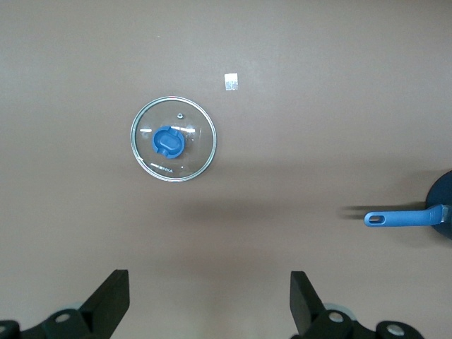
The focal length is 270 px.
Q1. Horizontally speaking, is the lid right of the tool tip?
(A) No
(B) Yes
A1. A

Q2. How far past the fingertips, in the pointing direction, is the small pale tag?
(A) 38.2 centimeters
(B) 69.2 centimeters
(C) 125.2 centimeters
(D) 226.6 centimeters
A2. A

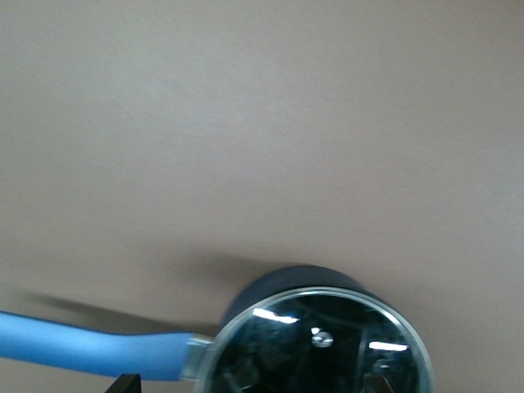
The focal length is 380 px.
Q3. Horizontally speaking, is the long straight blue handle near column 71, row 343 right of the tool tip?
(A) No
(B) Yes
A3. A

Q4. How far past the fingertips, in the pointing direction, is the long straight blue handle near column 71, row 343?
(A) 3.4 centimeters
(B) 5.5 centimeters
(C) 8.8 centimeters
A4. C

